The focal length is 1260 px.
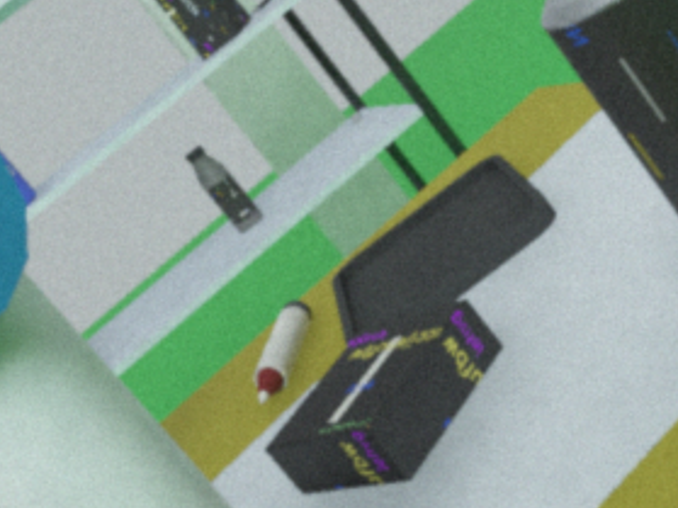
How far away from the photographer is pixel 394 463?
0.47 meters

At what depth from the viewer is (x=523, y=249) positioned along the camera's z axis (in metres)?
0.60

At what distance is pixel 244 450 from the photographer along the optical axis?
626mm

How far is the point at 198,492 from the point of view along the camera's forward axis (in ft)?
1.15

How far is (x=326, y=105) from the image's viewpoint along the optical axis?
2668 millimetres

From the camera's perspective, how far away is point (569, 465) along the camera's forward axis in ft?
1.34

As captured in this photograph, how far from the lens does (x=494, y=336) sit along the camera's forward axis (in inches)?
20.34

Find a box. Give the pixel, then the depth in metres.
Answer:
(385, 399), 0.480 metres

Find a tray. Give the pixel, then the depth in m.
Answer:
(443,246), 0.670 m
